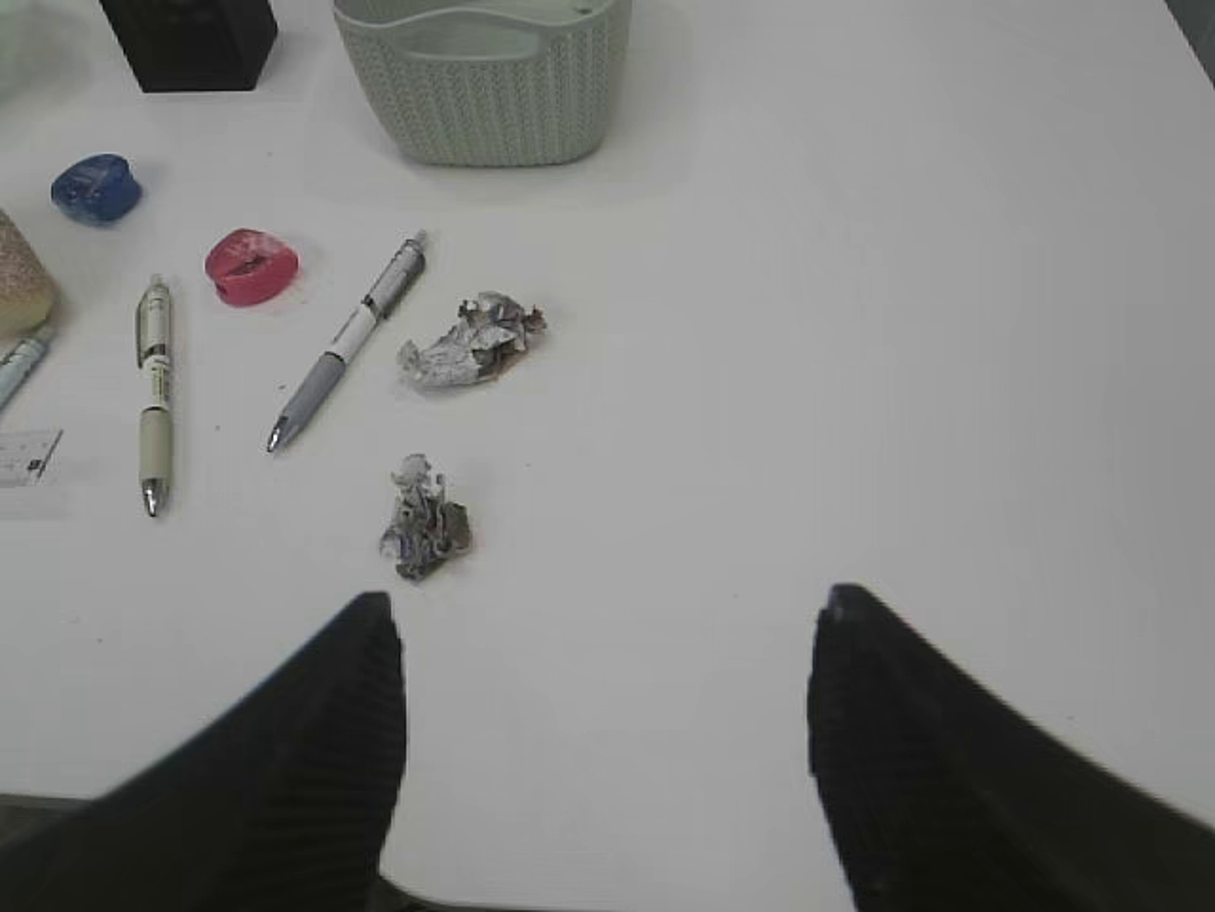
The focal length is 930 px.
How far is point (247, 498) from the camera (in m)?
0.402
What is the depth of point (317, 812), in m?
0.088
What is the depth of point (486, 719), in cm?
34.0
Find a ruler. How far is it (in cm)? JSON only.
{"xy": [27, 451], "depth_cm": 39.8}
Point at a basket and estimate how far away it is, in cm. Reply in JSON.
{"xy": [496, 84], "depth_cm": 47.4}
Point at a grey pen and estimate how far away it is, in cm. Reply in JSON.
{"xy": [407, 265], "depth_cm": 47.5}
